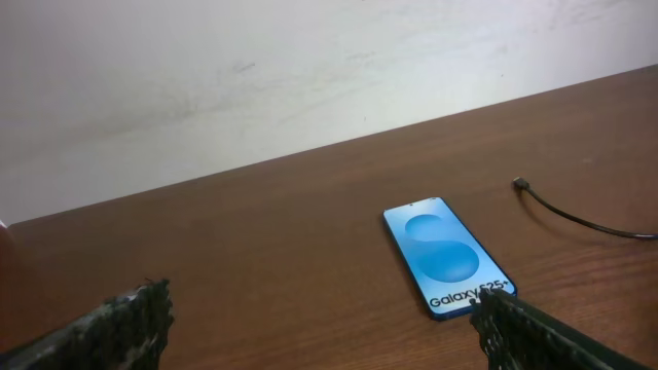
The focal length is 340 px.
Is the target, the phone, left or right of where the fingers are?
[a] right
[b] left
a
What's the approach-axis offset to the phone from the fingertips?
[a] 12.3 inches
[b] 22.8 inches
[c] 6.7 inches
c
